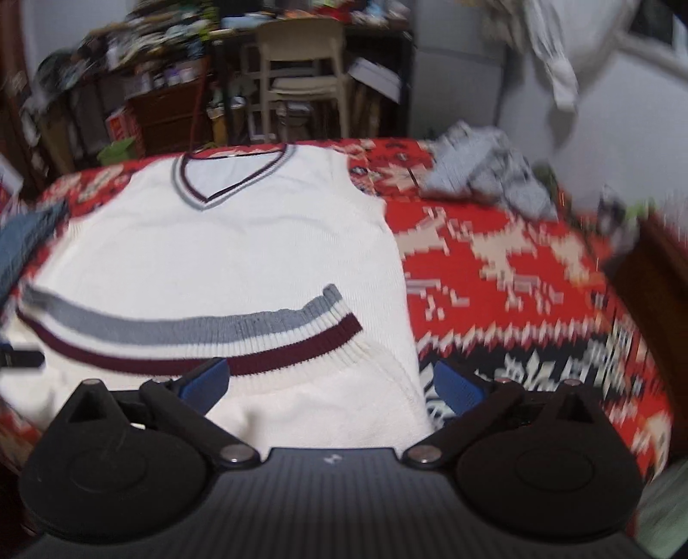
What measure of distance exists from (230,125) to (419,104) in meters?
1.00

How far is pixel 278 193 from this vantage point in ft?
1.24

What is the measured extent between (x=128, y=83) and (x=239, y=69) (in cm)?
69.7

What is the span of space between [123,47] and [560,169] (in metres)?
2.44

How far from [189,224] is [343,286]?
20.2 centimetres

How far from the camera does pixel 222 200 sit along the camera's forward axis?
1.216 feet

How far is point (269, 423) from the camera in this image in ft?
0.60

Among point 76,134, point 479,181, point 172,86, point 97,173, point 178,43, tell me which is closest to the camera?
point 479,181

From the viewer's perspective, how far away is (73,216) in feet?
1.30

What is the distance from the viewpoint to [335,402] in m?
0.19

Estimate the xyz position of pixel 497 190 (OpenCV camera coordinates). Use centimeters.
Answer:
(21.2, -11.7, 35.6)

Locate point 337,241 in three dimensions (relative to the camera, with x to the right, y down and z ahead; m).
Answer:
(0.006, -0.039, 0.300)

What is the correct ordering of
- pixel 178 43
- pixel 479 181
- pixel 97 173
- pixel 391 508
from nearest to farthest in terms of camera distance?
pixel 391 508 < pixel 479 181 < pixel 97 173 < pixel 178 43

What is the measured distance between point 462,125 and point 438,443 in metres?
0.45

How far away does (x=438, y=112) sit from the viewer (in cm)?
143.2

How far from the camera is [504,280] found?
27.1 centimetres

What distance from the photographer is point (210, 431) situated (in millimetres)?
62

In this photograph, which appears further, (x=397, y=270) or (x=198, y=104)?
(x=198, y=104)

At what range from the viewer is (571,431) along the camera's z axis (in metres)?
0.05

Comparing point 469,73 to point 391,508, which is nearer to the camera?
point 391,508

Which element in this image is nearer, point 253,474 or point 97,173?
point 253,474

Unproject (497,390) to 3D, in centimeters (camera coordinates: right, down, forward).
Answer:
(4.9, 3.1, 8.0)

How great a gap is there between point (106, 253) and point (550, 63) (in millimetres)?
1505
